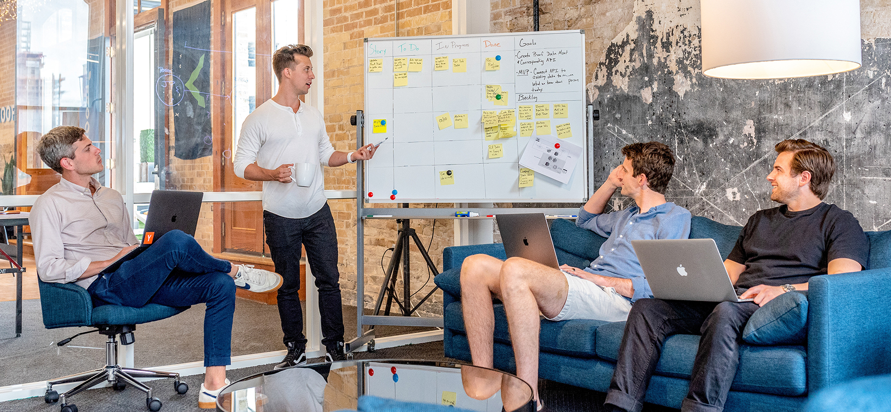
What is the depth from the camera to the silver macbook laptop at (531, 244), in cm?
272.7
